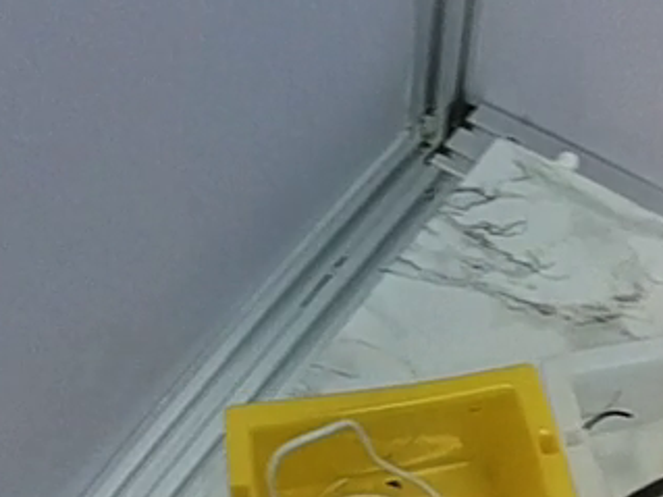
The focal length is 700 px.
**Question:** Which is nearest the camera out of the spot at pixel [526, 381] and the spot at pixel [481, 84]?
**Answer:** The spot at pixel [526, 381].

**Question:** How far does the spot at pixel [325, 248] lie from the point of view of this shot? Give it in mm.
**Answer:** 431 mm.

**Question:** Does the spot at pixel [231, 364] lie farther from the camera than the spot at pixel [57, 161]? (yes/no)
**Answer:** Yes.

**Question:** Estimate the distance between the camera and the spot at pixel [304, 333]. Give it in mm.
**Answer:** 386 mm.

**Question:** So how far is the spot at pixel [57, 161] from the spot at pixel [304, 333]? Give it in mm.
**Answer:** 181 mm.

**Question:** Is the spot at pixel [535, 448] less than 400 mm from the camera? (yes/no)
**Answer:** Yes.

